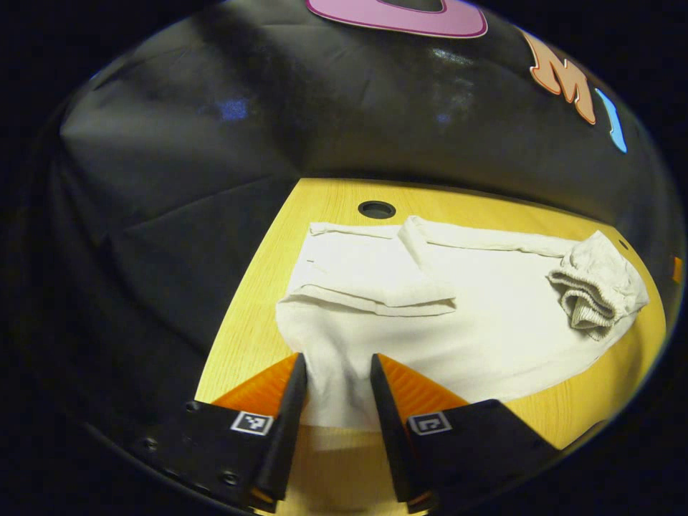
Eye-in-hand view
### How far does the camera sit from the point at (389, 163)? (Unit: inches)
13.7in.

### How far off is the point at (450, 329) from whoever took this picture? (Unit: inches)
Its depth is about 6.3in.

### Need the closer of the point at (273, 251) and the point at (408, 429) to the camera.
Looks like the point at (408, 429).

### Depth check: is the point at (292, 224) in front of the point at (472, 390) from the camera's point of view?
no

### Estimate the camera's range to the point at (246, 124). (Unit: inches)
Close to 10.4in.

